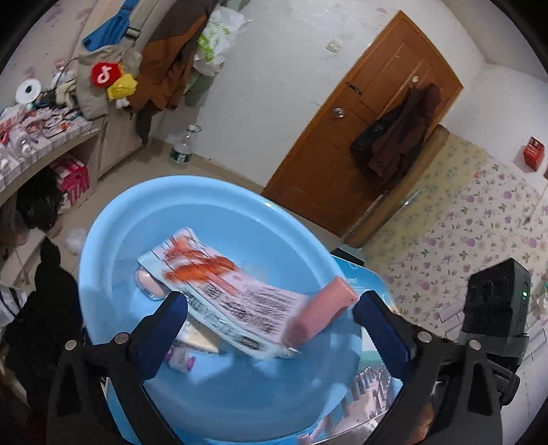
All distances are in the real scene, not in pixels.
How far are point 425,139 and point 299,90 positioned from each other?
116.7cm

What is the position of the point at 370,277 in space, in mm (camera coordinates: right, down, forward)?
(262, 124, 521)

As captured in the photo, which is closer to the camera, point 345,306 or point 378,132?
point 345,306

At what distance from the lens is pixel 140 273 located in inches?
6.48

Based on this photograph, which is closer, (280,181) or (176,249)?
(176,249)

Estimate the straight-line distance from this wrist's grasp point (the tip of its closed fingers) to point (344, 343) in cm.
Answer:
10.0

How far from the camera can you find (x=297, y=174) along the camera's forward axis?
163.7 cm

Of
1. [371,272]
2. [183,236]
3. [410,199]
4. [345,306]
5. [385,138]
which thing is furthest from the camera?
[410,199]

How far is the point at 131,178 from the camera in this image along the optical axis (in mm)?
1048

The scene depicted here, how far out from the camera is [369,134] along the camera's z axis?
1.331 metres

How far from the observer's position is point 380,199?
173.5 centimetres

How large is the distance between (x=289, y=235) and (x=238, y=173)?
1.461 metres

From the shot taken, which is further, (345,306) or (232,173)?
(232,173)

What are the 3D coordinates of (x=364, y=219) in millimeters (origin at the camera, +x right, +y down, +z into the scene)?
(853, -118, 1853)

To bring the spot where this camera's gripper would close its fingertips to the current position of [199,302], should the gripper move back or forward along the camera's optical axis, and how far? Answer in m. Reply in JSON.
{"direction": "forward", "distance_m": 0.026}

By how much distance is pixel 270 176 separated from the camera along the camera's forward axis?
5.442ft

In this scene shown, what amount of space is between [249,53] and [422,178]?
1.667m

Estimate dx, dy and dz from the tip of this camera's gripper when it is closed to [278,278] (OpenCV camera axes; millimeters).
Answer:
(8, 28, 147)

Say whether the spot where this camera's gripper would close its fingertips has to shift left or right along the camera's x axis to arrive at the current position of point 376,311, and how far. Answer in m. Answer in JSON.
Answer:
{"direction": "right", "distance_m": 0.050}

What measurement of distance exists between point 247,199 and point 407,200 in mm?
1657

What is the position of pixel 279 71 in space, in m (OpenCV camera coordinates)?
(0.042, -1.091, 1.129)

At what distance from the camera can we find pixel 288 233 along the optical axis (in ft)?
0.927

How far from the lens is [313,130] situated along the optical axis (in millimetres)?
1405

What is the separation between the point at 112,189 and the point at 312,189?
57.95 inches

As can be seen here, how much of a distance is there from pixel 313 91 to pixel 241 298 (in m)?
1.514

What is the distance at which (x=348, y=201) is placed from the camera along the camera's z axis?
1.796 meters

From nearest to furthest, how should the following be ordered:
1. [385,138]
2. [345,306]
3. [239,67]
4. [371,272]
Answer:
[345,306] < [371,272] < [239,67] < [385,138]
